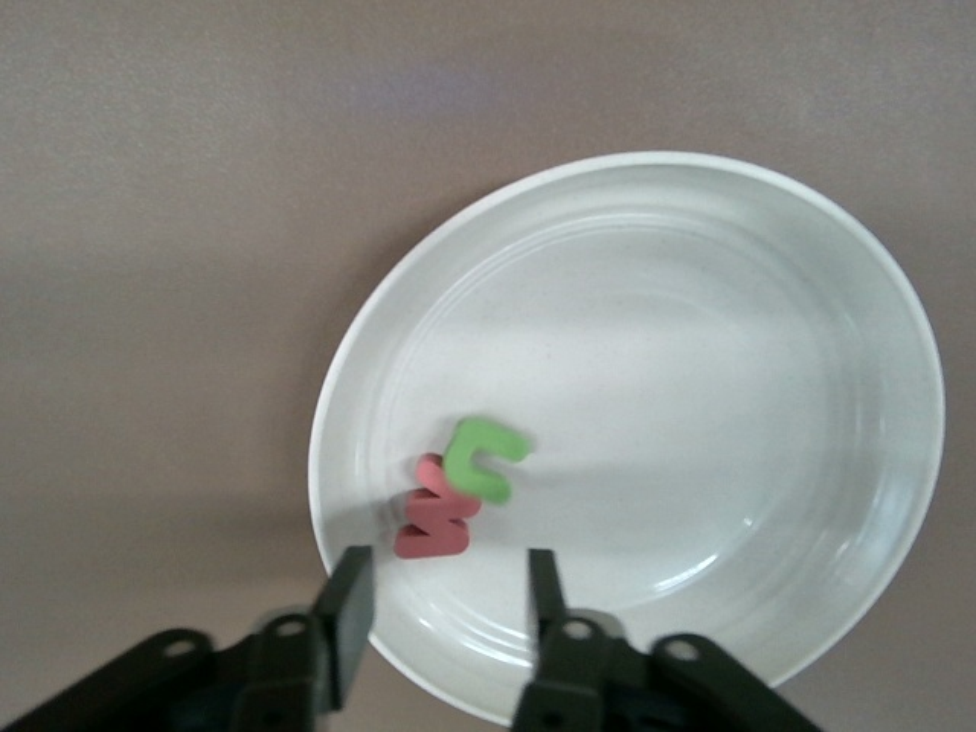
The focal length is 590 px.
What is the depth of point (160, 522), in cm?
20.1
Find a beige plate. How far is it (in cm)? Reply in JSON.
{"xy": [763, 336], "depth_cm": 18.8}
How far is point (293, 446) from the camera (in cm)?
19.7
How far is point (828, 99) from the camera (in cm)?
17.6
